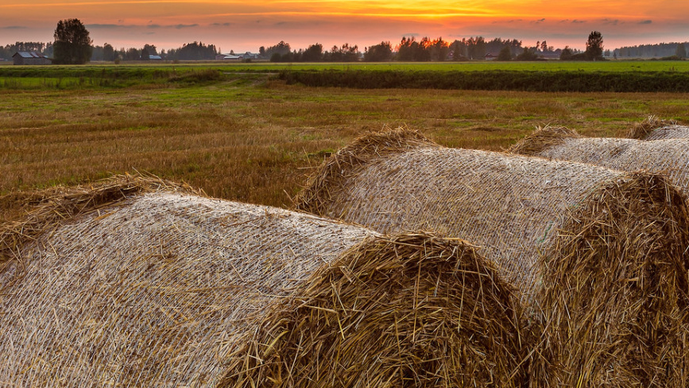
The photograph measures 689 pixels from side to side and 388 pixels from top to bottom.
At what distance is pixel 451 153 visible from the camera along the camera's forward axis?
6.03 meters

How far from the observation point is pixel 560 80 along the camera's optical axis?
56117mm

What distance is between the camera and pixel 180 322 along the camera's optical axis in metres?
3.55

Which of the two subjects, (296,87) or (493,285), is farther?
(296,87)

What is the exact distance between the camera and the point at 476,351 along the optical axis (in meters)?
4.05

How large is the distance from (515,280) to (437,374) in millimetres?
1070

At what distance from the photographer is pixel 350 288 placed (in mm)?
3582

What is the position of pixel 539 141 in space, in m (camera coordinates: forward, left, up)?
(7.44, -1.80, 0.48)

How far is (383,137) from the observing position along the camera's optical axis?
6.51 m

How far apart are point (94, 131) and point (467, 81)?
38688 millimetres

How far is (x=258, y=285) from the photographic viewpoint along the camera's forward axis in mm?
3549

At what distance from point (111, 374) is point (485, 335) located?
69.5 inches

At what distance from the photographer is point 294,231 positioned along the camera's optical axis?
3990 mm

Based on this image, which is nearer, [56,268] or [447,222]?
[56,268]

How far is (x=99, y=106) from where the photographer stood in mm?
39189

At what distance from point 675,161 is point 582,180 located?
5.70 feet

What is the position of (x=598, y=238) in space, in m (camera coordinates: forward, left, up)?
(4.89, -1.56, -0.27)

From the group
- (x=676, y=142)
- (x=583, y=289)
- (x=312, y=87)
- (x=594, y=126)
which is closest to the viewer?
(x=583, y=289)

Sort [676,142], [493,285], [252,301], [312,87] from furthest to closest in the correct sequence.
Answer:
[312,87] > [676,142] > [493,285] > [252,301]

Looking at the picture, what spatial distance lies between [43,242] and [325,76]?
65.7 meters

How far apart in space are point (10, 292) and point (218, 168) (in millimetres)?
13699

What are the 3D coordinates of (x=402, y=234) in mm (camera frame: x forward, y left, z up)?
(3759, -272, -185)

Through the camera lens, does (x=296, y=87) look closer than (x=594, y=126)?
No
